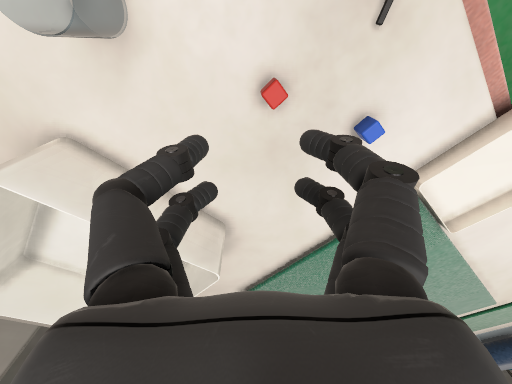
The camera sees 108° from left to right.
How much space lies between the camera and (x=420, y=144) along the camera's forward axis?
0.477 m

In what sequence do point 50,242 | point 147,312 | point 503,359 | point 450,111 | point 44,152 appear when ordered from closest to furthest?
point 147,312 < point 44,152 < point 450,111 < point 50,242 < point 503,359

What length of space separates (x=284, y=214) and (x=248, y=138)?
278mm

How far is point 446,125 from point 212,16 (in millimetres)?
565

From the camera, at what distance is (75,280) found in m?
0.729

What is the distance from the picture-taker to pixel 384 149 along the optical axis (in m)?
0.482

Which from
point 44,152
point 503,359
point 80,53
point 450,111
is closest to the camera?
point 80,53

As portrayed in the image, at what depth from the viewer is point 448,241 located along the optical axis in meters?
0.666

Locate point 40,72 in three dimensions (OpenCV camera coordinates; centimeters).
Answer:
(-41.4, -22.9, 36.0)

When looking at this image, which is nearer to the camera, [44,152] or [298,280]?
[44,152]

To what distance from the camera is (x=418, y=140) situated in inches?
18.51

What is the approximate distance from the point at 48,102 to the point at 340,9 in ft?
1.954

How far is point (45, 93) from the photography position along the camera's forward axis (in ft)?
1.250

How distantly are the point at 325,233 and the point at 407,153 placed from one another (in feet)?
1.119

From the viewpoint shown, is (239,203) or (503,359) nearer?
(239,203)

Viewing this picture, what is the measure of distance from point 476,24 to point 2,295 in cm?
141.2

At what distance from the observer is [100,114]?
0.408 metres

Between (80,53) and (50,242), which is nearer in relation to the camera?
(80,53)

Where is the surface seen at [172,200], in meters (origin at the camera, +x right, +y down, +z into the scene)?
(-0.056, 0.006, 0.125)

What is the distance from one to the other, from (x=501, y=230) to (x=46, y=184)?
134.9cm

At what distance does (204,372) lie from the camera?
0.98 inches

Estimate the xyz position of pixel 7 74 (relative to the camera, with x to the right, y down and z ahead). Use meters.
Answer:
(-0.477, -0.226, 0.360)

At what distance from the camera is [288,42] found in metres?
0.346
